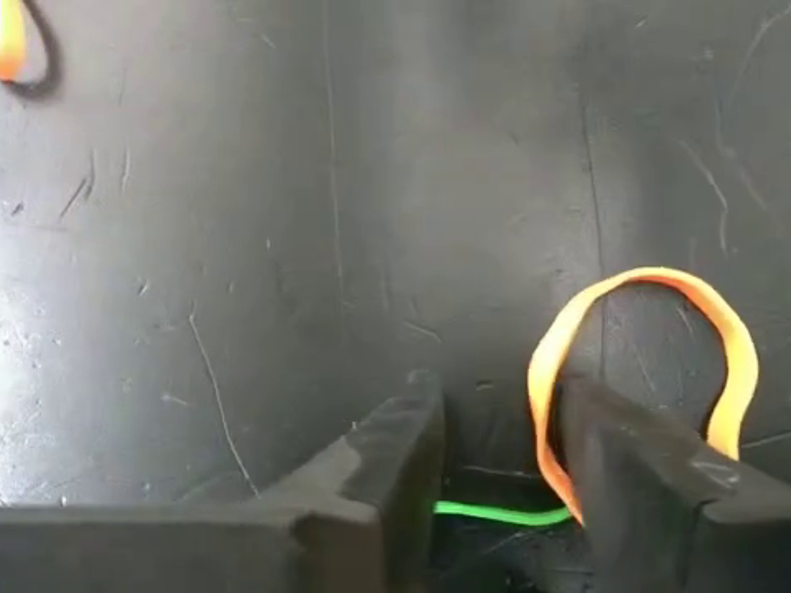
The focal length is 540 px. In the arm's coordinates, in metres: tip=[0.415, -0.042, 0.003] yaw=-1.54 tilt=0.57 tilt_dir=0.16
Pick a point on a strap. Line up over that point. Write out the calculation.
Strap: pixel (5, 58)
Where the gripper would land: (504, 395)
Gap right in the picture ≈ -0.125 m
Gap up in the picture ≈ 0.087 m
Picture right, in the arm's axes = (cos(yaw), sin(yaw)) = (cos(-1.54), sin(-1.54)) = (0.031, -1.000)
Picture up, in the arm's axes = (-sin(yaw), cos(yaw)) = (1.000, 0.031)
Move = gap right × picture right + gap up × picture up = -0.125 × (0.031, -1.000) + 0.087 × (1.000, 0.031) = (0.083, 0.128) m
New position = tip + move = (0.415, -0.042) + (0.083, 0.128) = (0.498, 0.086) m
Distance to move = √(0.083² + 0.128²) = 0.153 m
Lined up before the move (within 0.02 m)? 0.153 ≥ 0.02, so no
